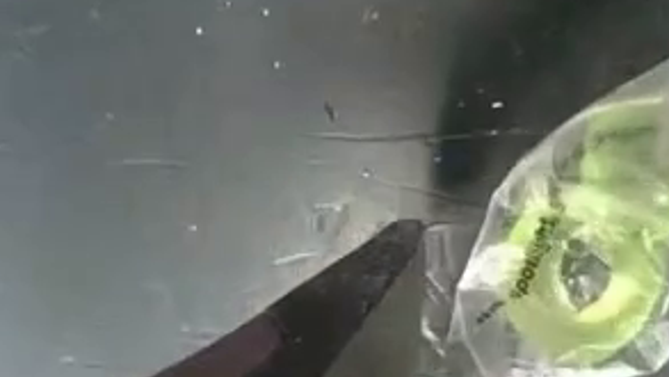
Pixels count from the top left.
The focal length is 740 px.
Query: Could you estimate how far the surface at (183,119) is from the camera?
Result: About 127 mm.
Query: The green candy seen at (606,247) — depth?
Result: 97 mm, roughly.
Query: Camera distance of the surface at (186,163)?
Result: 132 mm.
